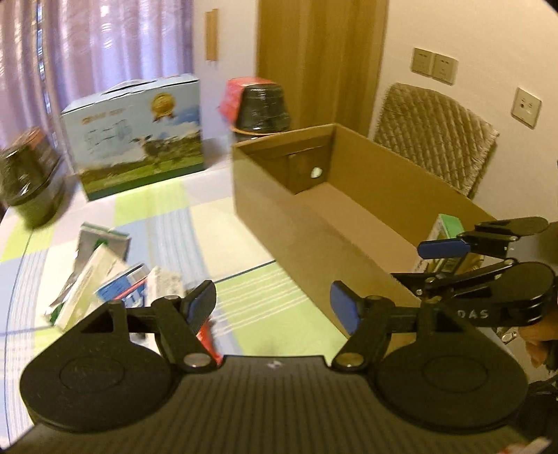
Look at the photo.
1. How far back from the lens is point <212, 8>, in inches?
approximately 29.2 inches
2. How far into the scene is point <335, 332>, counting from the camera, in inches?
approximately 11.2 inches
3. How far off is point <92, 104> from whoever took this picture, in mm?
approximately 344 millimeters
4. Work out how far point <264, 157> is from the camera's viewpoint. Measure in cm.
approximately 39.6 centimeters
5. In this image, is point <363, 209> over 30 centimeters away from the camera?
yes
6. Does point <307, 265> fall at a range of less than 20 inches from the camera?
yes
